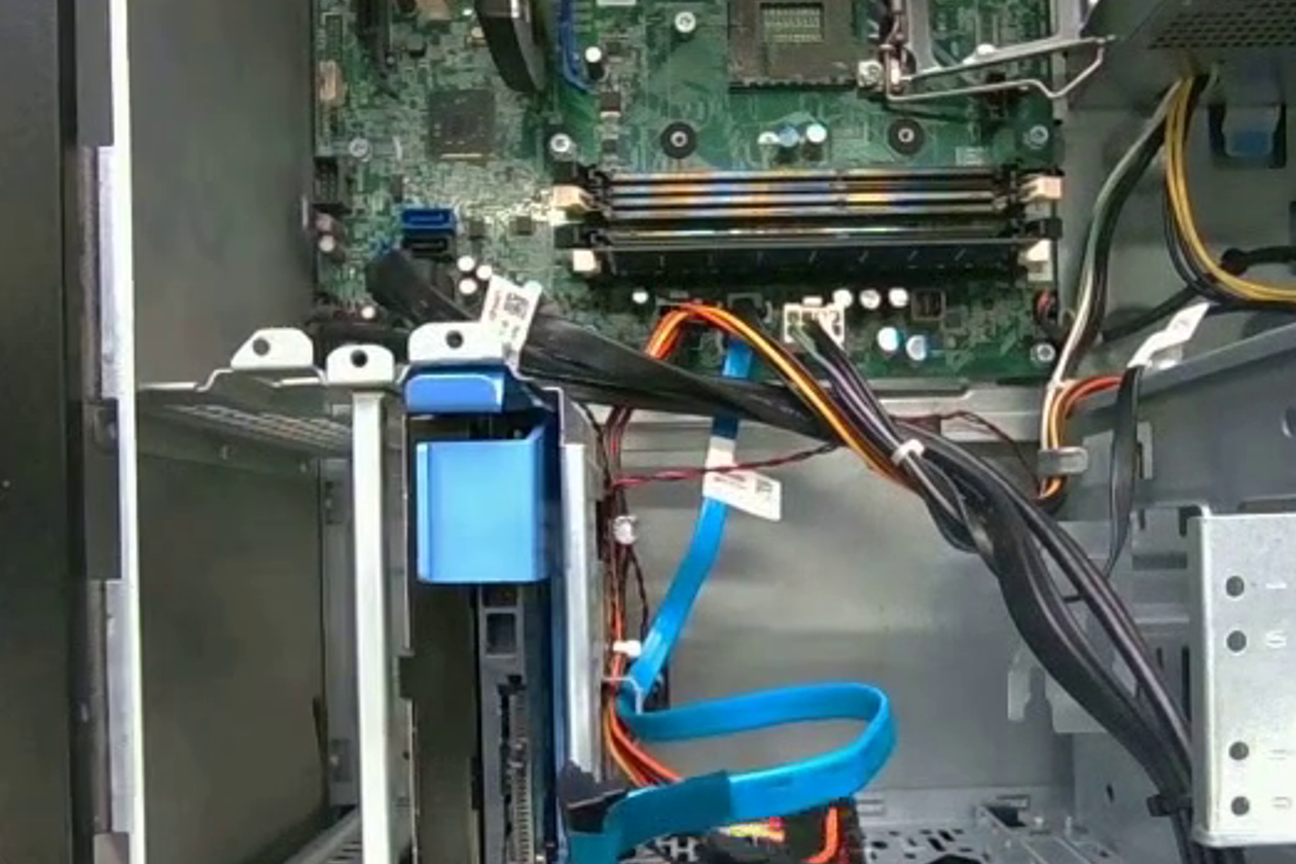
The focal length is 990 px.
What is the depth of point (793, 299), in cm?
31.2
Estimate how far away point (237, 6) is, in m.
0.256
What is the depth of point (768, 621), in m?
0.341
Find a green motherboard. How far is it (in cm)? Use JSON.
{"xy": [703, 45], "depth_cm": 32.4}
